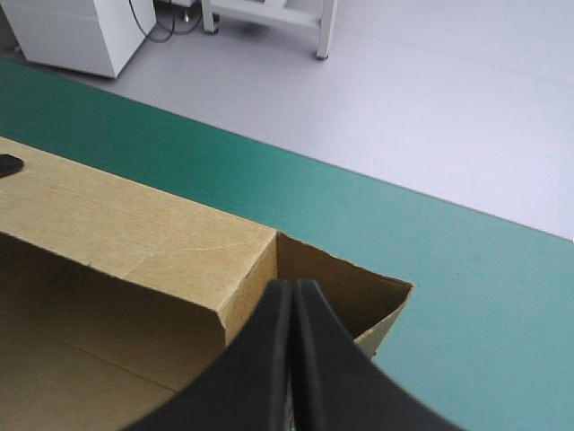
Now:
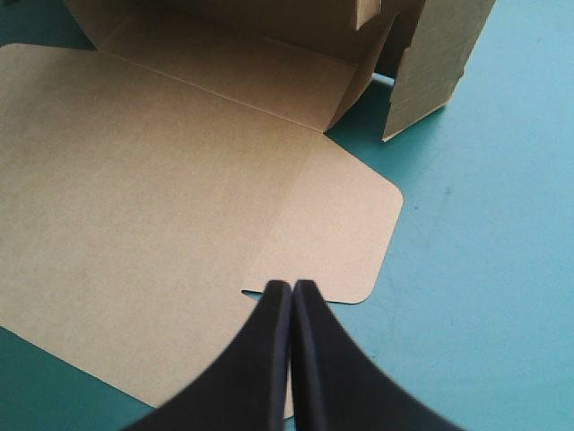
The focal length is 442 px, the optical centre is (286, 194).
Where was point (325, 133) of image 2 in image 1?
hidden
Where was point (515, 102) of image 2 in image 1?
[425, 361]
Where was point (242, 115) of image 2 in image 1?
[145, 395]
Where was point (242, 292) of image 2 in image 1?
out of view
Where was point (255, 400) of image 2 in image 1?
on the gripper
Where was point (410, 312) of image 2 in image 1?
out of view
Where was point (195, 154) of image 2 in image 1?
out of view
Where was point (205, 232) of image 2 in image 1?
out of view
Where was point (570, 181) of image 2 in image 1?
out of view
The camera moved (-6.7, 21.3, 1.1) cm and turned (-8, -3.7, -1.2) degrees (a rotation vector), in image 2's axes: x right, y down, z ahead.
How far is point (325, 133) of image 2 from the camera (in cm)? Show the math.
Same point in image 1: hidden, so can't triangulate
Depth ~ 45.1 cm
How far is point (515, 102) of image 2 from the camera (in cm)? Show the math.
Same point in image 1: (425, 361)
Lens distortion: small
With the camera's turn undone = (425, 361) rotated by (8, 3.7, 1.2) degrees = (448, 299)
Parallax in y = 299 - 102 = 197 px
Pixels from centre = 299 - 194 = 105 px
Depth = (focal length * move down - pixels from centre * move ahead) / parallax = (442 * 21.3 - 105 * 1.1) / 197 = (9414.6 - 115.5) / 197 = 9299.1 / 197 = 47.2 cm
